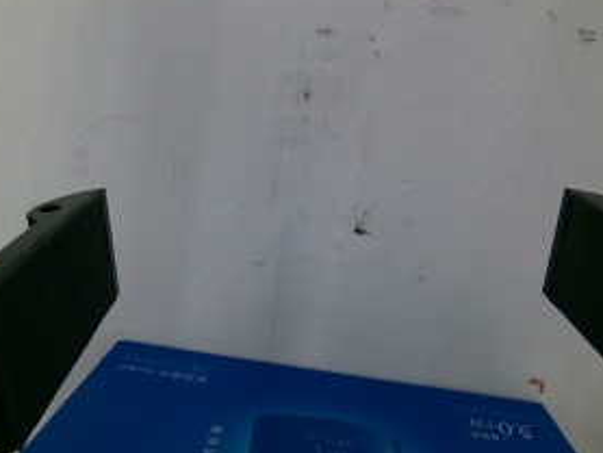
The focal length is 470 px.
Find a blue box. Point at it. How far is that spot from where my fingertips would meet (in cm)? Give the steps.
Where the fingertips would meet: pixel (328, 228), depth ≈ 11.4 cm
Blue box: pixel (168, 402), depth ≈ 23.0 cm
Ahead = object depth − fingertip depth = 23.0 − 11.4 = 11.6 cm
Right of the fingertips ≈ -6.9 cm
Down from the fingertips ≈ 9.3 cm
Total distance = √(ahead² + right² + down²) = √(11.6² + (-6.9)² + 9.3²) = 16.4 cm
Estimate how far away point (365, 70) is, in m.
0.233
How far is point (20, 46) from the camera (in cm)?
24.2
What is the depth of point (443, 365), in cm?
26.3
